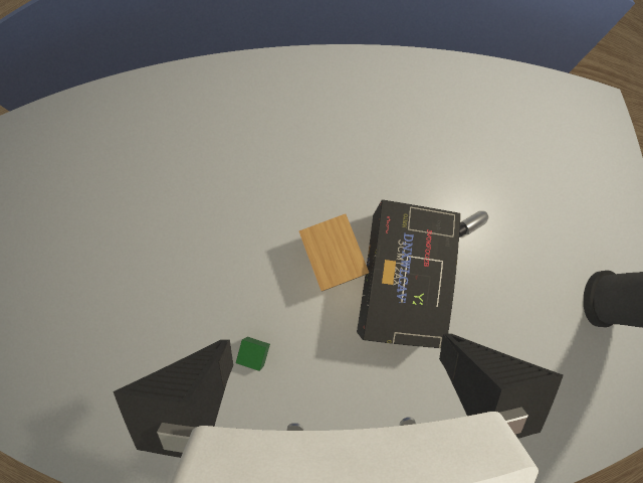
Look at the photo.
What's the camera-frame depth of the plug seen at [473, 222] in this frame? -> 39.7 cm.
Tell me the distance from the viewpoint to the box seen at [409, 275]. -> 33.6 cm.
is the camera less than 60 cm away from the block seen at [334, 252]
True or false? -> True.
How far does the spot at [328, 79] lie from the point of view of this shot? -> 45.4 cm.
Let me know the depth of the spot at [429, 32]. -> 58.7 cm.
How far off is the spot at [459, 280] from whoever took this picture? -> 40.6 cm.
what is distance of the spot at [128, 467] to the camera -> 36.7 cm.
